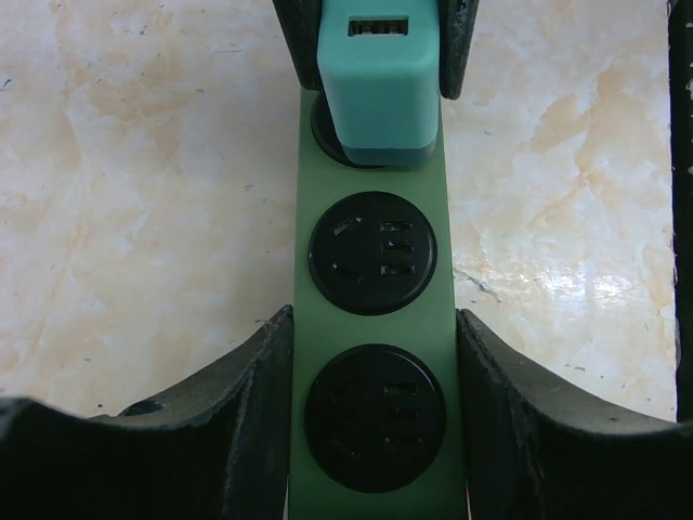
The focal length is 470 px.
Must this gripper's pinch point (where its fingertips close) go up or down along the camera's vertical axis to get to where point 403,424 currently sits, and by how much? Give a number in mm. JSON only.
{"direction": "down", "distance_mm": 22}

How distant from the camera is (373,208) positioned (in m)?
0.133

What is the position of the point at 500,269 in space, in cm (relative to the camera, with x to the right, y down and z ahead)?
(5.4, 0.3, 16.1)

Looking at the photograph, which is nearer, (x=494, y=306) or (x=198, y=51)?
(x=494, y=306)

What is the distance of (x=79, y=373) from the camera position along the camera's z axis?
16.5 cm

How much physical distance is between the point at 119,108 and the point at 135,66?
21 mm

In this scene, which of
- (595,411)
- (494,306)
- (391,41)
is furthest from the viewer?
(494,306)

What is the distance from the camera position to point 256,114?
19.0 cm

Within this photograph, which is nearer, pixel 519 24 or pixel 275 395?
pixel 275 395

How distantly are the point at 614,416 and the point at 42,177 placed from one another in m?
0.209

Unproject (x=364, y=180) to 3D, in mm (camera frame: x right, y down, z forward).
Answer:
(5, -23, 138)

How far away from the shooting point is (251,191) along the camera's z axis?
180 mm

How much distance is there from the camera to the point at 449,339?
125 millimetres

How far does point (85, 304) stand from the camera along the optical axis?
0.566 feet

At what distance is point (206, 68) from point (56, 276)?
0.101m

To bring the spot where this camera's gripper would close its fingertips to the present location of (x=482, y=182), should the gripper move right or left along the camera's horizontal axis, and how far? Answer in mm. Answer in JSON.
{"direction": "right", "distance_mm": 41}

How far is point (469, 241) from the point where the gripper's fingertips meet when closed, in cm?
4.6

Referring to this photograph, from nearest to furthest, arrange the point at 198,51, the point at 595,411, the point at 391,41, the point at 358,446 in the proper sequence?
the point at 595,411, the point at 391,41, the point at 358,446, the point at 198,51

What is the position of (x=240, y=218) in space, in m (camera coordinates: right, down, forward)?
(-0.039, -0.015, 0.177)

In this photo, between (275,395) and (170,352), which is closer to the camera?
(275,395)

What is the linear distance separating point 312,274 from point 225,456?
0.065 meters

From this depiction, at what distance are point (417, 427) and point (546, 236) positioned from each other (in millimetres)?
87

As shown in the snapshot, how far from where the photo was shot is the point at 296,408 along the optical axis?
12.5 centimetres

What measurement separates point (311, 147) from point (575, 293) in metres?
0.101

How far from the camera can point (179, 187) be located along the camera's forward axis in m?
0.183

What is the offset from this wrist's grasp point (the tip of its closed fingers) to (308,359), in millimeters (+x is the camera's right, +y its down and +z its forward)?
(-20, 8, -21)

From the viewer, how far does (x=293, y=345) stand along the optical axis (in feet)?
0.425
